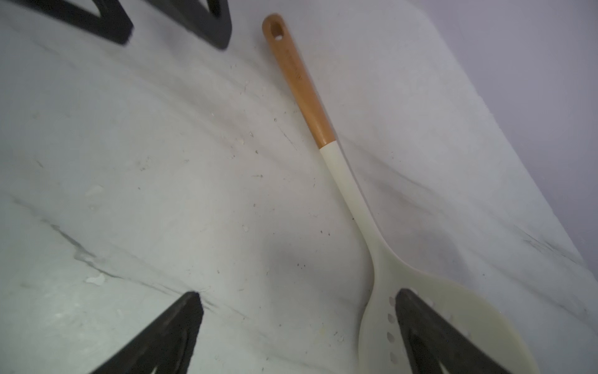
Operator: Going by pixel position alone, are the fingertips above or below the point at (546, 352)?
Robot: above
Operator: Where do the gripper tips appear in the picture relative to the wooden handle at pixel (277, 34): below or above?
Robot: below
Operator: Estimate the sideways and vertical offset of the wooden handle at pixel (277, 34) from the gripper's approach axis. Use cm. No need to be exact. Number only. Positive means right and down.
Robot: [-2, -12]
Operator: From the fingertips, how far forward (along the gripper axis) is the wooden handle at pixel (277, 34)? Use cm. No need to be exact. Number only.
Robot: 17
